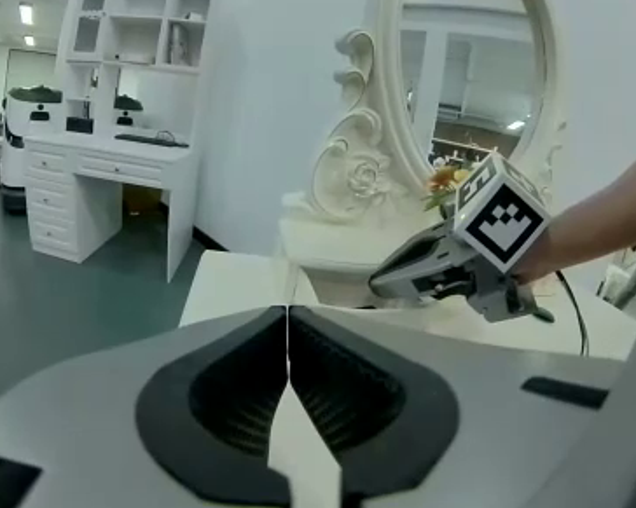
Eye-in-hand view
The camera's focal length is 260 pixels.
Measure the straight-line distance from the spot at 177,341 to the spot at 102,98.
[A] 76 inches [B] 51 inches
[A] 76 inches
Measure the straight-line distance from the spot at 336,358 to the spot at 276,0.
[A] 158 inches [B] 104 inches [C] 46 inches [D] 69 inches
[D] 69 inches
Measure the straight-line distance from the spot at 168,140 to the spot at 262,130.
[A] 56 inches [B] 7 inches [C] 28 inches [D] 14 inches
[C] 28 inches
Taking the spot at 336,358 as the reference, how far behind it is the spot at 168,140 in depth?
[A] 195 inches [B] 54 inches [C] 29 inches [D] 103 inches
[B] 54 inches
